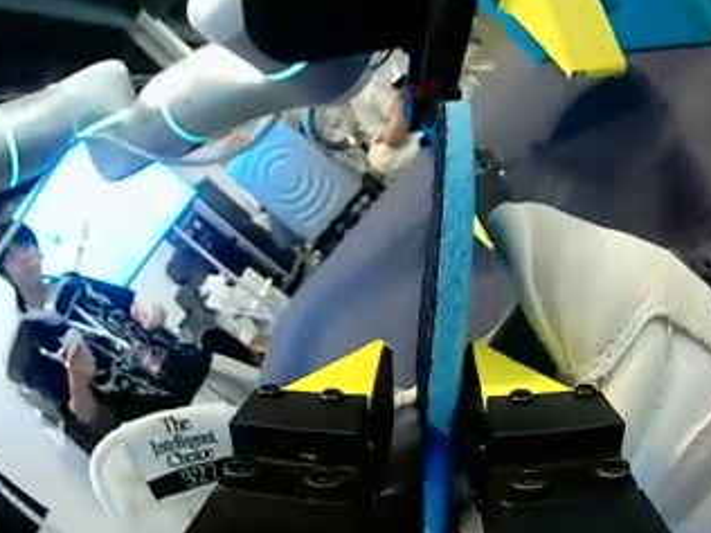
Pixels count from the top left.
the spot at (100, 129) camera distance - 54.8 centimetres.
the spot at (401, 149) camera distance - 199.1 centimetres.
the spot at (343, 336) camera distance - 56.1 centimetres.
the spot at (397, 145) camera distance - 196.0 centimetres.
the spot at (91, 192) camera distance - 200.2 centimetres.
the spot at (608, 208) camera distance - 26.6 centimetres.
